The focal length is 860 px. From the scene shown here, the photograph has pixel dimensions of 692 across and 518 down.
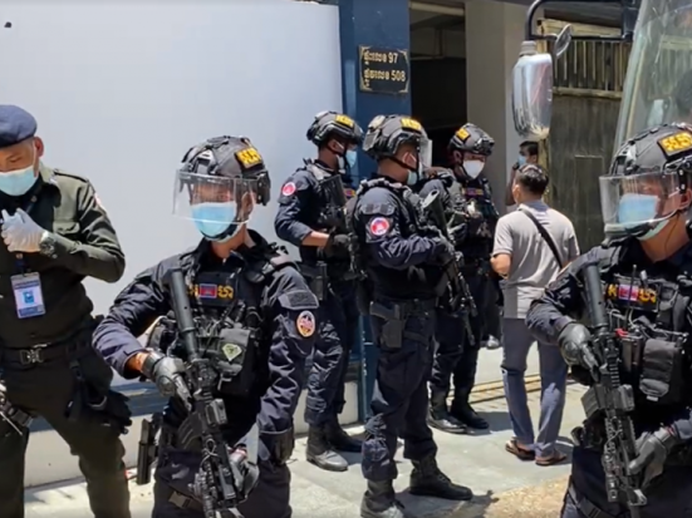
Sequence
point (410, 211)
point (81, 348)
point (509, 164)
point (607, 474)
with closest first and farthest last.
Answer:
1. point (607, 474)
2. point (81, 348)
3. point (410, 211)
4. point (509, 164)

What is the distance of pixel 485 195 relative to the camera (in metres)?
6.09

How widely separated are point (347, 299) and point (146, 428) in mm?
2492

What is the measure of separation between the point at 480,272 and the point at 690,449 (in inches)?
132

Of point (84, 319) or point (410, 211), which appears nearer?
point (84, 319)

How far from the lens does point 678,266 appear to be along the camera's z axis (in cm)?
262

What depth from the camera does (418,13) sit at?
9.12 metres

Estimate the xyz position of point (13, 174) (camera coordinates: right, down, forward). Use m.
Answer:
(-1.28, -0.32, 3.31)

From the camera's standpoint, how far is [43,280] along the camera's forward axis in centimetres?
339

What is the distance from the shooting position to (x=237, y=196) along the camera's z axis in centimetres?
288

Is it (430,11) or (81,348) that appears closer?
(81,348)

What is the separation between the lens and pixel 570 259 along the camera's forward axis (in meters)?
5.15

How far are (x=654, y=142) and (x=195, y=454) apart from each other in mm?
1741

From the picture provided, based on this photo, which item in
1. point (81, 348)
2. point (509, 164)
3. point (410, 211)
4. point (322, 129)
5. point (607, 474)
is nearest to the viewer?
point (607, 474)

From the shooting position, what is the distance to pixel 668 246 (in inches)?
106

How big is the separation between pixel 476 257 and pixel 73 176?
119 inches

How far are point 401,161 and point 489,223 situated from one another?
6.22 ft

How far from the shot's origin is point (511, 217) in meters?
5.10

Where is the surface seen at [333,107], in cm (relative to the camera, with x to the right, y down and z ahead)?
(-8, -99, 560)

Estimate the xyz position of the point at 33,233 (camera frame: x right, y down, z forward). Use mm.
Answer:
(-1162, -93, 3195)

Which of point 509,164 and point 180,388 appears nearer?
point 180,388

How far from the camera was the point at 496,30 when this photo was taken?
855 centimetres

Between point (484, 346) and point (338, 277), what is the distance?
10.7 ft
